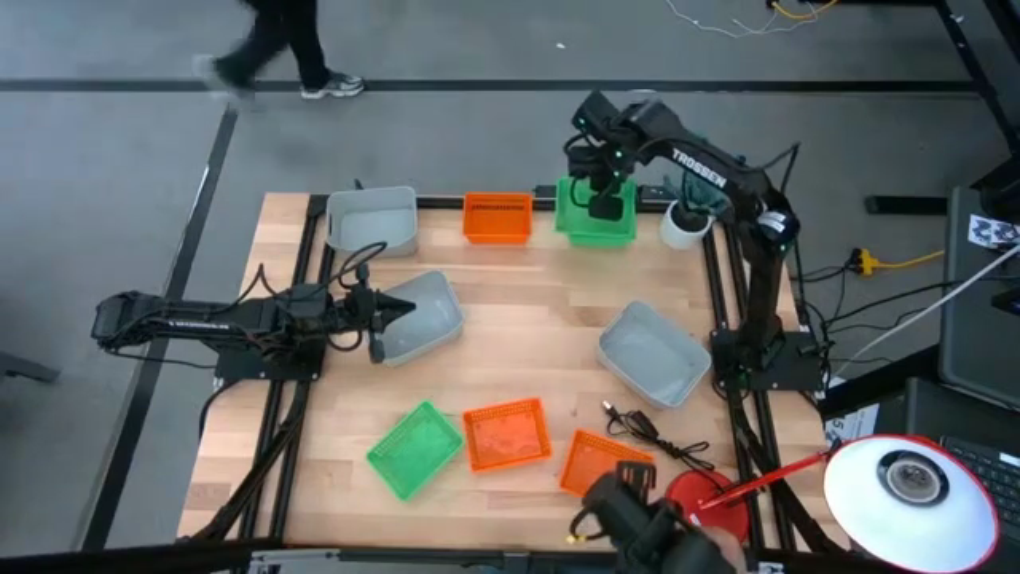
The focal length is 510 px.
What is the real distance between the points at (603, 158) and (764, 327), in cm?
40.8
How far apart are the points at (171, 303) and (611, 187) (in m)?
0.773
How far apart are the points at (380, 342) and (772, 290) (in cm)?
66.1
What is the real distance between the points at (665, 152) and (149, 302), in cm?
84.5
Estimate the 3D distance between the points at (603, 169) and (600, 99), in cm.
12.2
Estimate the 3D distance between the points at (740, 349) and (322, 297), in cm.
74.6
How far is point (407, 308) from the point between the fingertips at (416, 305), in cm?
2.3
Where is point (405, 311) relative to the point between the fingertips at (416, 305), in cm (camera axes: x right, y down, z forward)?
-1.7, 1.1, -2.0
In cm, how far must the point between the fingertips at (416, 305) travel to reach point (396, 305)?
3.9
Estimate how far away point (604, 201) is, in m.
0.923
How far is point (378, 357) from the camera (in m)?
0.879
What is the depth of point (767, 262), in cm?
74.9
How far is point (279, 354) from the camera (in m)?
0.918
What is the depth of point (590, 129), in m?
0.853
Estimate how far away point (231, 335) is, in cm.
89.1
